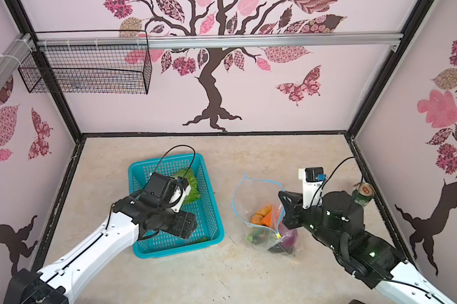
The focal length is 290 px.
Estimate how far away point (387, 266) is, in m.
0.506
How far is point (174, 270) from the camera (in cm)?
88.0
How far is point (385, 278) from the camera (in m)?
0.494
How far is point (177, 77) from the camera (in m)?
1.073
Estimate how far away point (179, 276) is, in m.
0.875
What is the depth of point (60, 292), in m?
0.423
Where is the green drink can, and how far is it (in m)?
(364, 192), 0.921 m
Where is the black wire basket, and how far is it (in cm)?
(78, 61), 96.5 cm
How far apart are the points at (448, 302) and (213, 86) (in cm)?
90.3
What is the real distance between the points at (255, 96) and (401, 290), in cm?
83.7
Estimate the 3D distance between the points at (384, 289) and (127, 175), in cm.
76.8
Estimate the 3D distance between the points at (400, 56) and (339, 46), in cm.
20.2
